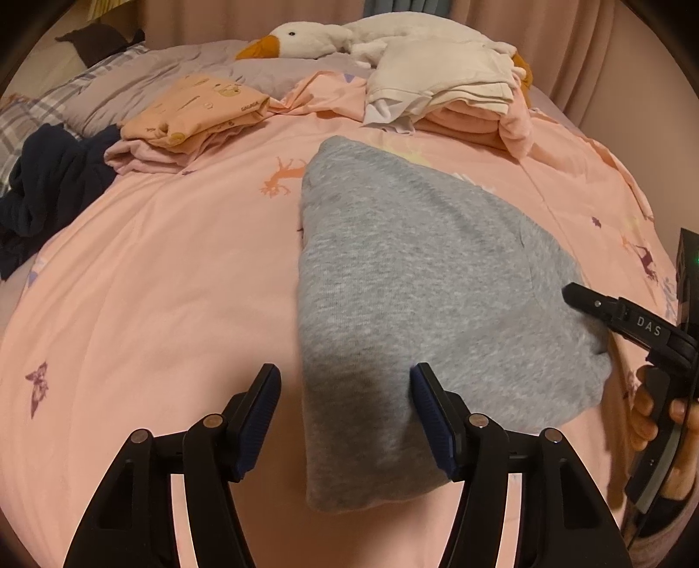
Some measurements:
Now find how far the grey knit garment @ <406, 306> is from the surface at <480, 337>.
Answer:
approx. 5.3 centimetres
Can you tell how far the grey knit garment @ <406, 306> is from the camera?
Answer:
approx. 13.0 centimetres
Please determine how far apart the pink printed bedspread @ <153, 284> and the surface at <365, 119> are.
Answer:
approx. 35.4 centimetres
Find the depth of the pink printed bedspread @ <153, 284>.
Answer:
approx. 17.6 centimetres
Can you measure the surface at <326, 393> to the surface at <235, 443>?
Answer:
approx. 5.1 centimetres
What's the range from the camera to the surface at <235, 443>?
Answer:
approx. 6.7 centimetres
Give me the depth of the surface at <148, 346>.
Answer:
approx. 15.0 centimetres
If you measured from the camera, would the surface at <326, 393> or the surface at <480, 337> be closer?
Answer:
the surface at <326, 393>
